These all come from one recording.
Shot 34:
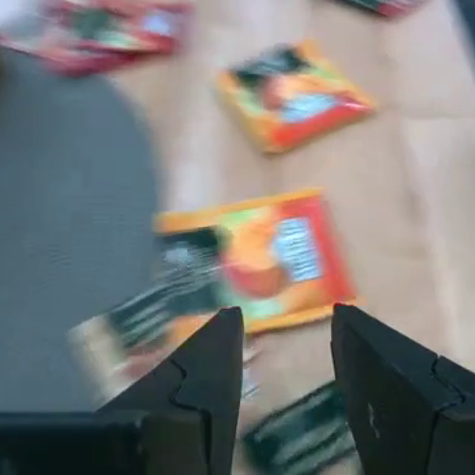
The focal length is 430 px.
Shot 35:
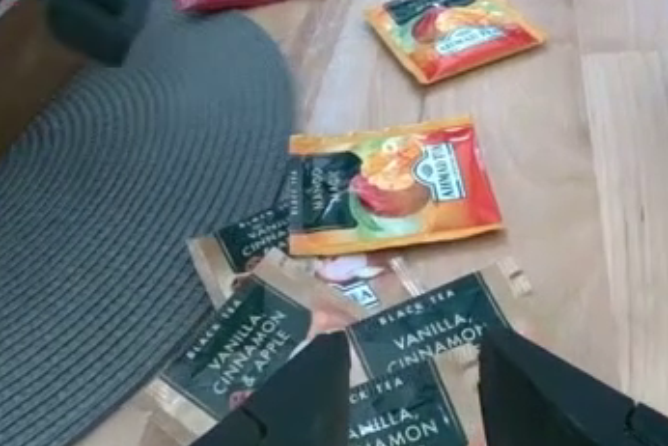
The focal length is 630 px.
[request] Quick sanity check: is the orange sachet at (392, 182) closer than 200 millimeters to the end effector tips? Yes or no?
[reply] yes
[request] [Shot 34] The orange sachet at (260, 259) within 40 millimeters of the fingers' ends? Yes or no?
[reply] no
